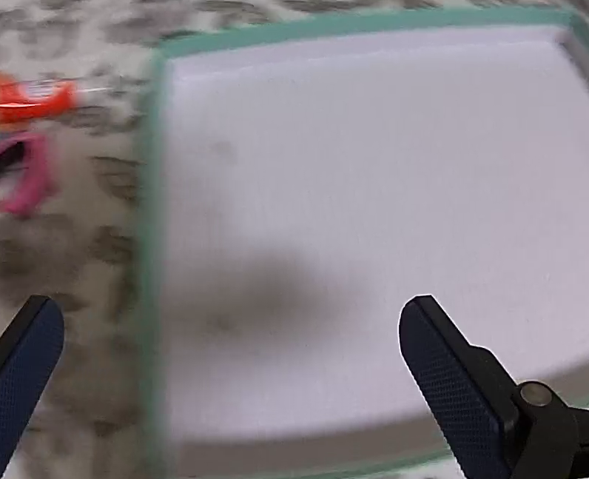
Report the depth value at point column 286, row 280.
20.9 cm
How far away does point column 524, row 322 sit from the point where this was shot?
19.6 cm
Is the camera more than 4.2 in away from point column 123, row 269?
yes
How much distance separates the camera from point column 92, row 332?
20.1 cm
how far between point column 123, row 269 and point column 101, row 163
6.9 cm
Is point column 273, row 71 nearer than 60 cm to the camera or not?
yes
